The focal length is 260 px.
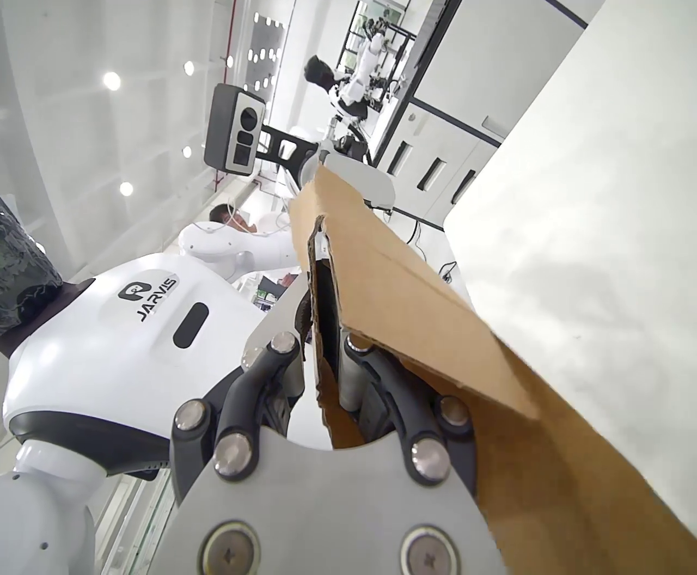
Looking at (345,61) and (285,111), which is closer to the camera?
(345,61)

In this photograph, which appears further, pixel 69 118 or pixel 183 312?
pixel 69 118

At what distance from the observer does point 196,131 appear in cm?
506.4

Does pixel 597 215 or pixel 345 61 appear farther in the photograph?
pixel 345 61

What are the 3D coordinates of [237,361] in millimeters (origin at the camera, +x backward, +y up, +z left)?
(-346, -105, 128)

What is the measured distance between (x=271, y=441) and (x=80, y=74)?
485.1cm

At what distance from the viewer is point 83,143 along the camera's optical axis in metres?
3.179

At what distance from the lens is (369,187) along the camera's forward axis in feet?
0.655

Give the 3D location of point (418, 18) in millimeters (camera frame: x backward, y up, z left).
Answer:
(-4435, 4897, -1583)

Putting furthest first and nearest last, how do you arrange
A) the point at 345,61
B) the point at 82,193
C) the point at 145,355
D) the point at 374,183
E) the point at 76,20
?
the point at 345,61 > the point at 82,193 > the point at 76,20 > the point at 145,355 > the point at 374,183

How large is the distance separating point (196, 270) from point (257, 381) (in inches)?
14.17

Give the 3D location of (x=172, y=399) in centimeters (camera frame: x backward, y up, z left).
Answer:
(-28.5, -12.9, 17.8)

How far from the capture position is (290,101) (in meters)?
5.875

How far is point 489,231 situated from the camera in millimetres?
529

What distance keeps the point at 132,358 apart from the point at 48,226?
441.5 centimetres

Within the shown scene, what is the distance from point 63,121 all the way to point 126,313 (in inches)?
173.00

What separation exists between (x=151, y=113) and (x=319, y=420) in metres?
5.448

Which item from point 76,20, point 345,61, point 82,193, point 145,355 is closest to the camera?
point 145,355

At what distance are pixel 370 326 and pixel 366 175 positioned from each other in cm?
16.1

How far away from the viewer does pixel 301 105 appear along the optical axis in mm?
5902

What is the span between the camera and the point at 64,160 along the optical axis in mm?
3026

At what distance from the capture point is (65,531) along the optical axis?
23.0cm

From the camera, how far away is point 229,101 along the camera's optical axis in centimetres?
20.8
